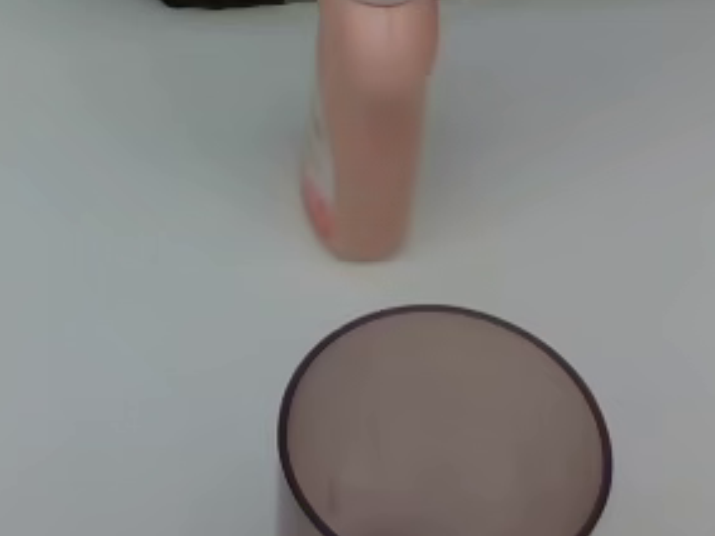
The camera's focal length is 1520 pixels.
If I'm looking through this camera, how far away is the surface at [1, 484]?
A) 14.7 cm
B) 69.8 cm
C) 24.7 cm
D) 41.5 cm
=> D
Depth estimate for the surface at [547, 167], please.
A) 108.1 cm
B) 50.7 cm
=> B
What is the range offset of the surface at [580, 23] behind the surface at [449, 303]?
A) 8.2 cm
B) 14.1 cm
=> A
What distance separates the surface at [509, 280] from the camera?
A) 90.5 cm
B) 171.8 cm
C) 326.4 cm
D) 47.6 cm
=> D
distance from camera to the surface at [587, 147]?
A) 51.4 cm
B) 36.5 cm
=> A
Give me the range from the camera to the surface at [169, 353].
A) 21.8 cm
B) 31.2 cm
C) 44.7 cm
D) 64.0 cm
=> C
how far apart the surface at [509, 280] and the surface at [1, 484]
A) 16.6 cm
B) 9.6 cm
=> A
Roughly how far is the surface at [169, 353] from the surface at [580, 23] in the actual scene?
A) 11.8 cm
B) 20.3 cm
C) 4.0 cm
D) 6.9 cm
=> B
